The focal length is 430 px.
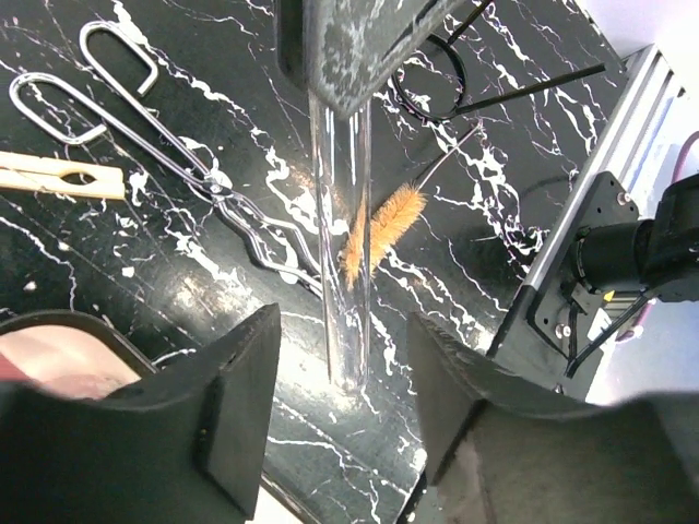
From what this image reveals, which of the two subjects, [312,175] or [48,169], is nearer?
[48,169]

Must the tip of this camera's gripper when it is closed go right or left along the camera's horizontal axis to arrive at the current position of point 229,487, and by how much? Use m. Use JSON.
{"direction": "left", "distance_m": 0.022}

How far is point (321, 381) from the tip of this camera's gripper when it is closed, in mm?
165

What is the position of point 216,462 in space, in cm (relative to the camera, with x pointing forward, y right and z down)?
(7.3, -2.3, 3.4)

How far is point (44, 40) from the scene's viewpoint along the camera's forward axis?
24.6 cm

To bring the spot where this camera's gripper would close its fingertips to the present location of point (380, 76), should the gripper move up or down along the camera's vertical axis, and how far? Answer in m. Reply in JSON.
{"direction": "up", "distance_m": 0.060}

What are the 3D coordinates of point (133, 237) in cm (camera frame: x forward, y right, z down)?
(25.7, -13.2, -1.7)

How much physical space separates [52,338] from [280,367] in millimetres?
132

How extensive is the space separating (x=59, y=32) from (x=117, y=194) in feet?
0.343

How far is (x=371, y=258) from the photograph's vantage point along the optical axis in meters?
0.309

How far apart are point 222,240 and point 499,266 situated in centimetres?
24.2

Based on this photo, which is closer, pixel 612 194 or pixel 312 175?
pixel 312 175

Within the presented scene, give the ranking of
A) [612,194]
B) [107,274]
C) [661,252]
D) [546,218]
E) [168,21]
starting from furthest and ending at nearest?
[612,194] > [546,218] > [661,252] > [168,21] > [107,274]

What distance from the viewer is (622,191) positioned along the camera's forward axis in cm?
45.3

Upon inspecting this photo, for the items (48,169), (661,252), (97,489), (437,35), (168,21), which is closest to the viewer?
(97,489)

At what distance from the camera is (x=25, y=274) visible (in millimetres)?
232

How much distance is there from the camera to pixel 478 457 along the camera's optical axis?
0.070m

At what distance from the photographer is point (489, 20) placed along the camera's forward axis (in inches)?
15.93

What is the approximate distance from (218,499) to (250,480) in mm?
27

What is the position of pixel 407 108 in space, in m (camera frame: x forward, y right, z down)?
(0.353, 0.047, -0.131)

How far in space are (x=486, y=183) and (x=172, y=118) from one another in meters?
0.263

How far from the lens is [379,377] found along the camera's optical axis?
32.1cm

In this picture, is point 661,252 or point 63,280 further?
point 661,252

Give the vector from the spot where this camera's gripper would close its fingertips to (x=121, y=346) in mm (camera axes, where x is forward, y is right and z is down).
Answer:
(87, -126, 26)

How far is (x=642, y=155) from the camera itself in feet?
1.610

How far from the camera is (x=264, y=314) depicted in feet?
0.443

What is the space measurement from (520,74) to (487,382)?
1.369ft
